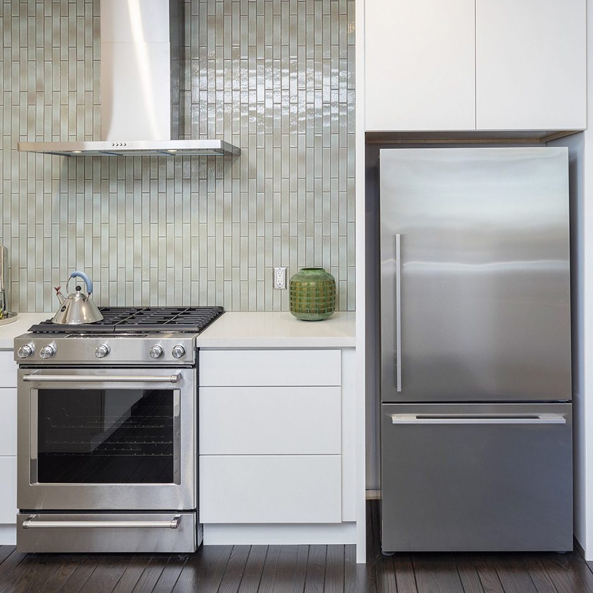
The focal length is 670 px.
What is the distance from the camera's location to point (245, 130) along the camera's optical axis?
3275mm

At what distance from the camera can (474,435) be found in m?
2.56

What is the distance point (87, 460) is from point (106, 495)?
16cm

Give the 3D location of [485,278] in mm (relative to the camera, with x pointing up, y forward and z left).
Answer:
(69, 2511, -720)

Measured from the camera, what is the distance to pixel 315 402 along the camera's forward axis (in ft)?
8.73

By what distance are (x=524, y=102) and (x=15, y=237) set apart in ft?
8.06

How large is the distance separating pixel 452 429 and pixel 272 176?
4.93ft

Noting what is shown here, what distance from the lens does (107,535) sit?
2680mm

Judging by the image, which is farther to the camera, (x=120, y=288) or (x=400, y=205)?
(x=120, y=288)

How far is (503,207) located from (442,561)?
139 cm

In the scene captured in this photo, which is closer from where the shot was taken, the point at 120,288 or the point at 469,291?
the point at 469,291

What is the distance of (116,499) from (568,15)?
2546 millimetres

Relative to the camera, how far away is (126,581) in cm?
250

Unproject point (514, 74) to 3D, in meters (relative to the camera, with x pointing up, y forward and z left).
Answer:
(0.84, 2.47, -0.82)

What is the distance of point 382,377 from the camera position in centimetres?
259

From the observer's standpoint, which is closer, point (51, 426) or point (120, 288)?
point (51, 426)

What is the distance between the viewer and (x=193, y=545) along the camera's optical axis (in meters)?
2.67

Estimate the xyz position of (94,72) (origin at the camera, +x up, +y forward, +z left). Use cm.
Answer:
(109, 328, 98)

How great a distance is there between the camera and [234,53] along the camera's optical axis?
3250mm

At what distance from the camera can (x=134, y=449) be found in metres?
2.66

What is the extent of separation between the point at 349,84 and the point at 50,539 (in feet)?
7.90
